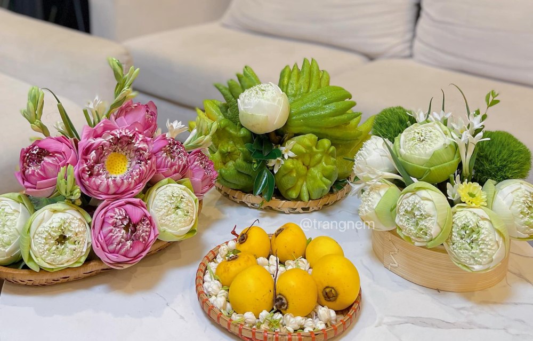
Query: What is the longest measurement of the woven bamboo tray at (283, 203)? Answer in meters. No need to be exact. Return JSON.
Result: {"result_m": 0.2}
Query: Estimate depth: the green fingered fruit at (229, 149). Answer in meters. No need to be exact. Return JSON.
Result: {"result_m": 1.3}
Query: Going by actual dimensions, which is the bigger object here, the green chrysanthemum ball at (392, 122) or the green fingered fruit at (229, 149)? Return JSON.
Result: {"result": "green fingered fruit"}
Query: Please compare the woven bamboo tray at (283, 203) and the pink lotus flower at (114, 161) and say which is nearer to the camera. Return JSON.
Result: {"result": "pink lotus flower"}
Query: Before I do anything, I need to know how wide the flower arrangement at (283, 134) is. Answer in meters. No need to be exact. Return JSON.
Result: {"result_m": 0.3}
